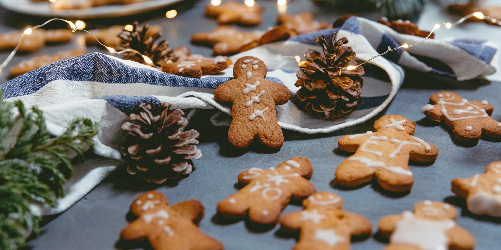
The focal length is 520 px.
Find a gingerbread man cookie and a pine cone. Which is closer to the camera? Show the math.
Gingerbread man cookie: at (384, 154), depth ≈ 38.0 cm
Pine cone: at (330, 81), depth ≈ 42.1 cm
Comparison: 38.0 < 42.1
Answer: gingerbread man cookie
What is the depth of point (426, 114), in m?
0.440
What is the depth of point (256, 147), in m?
0.418
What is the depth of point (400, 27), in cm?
50.0
